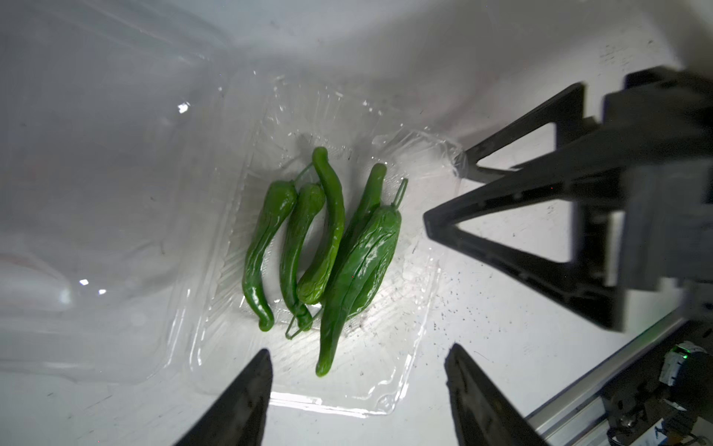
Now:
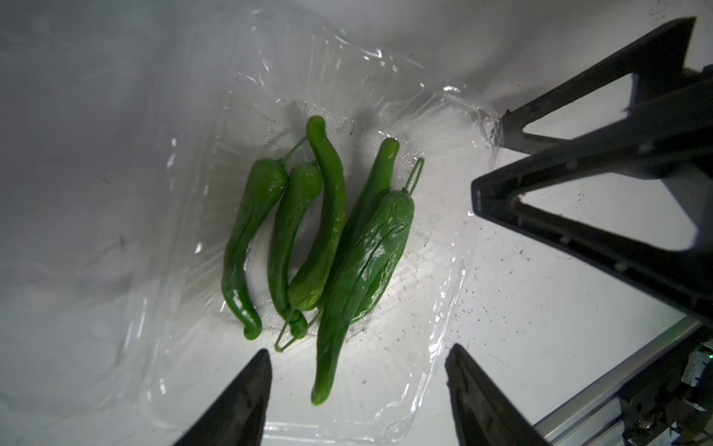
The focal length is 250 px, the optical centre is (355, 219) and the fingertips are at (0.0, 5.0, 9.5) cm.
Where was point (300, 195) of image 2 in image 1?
[307, 209]
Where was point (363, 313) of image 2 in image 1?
[359, 309]
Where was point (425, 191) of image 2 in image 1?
[411, 205]
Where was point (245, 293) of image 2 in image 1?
[261, 291]
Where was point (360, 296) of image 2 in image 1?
[356, 292]
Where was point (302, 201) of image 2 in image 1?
[309, 214]
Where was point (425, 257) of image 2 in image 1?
[413, 262]
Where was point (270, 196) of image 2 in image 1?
[283, 211]
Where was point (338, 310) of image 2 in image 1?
[338, 303]
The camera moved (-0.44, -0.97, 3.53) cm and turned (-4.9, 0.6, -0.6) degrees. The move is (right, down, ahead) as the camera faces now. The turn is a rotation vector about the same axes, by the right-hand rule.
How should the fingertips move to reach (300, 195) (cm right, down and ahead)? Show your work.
In image 1: (307, 209)
Lens distortion: small
With the camera's turn undone = (307, 209) rotated by (4.9, -0.6, 0.6) degrees = (304, 187)
Disparity in y = 187 − 195 = -8 px, too small to triangulate
Estimated depth ≈ 13.0 cm
Right of the camera ≈ -2.8 cm
Down from the camera ≈ -1.1 cm
Offset = (right, down, depth) − fingertips = (-2.8, -1.1, 13.0) − (0.0, 5.0, 9.5) = (-2.8, -6.1, 3.5) cm
Would the fingertips close on that exact spot? no
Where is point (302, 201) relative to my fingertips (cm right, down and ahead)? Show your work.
In image 1: (309, 214)
Lens distortion: small, but non-square pixels can throw off triangulation
Estimated depth ≈ 13.1 cm
Right of the camera = (x − centre x) × depth ÷ focal length = (302 − 355) × 13.1 ÷ 250 = -2.8 cm
Down from the camera = (y − centre y) × depth ÷ focal length = (201 − 219) × 13.1 ÷ 250 = -0.9 cm
Offset = (right, down, depth) − fingertips = (-2.8, -0.9, 13.1) − (0.0, 5.0, 9.5) = (-2.8, -5.9, 3.6) cm
Would the fingertips close on that exact spot? no
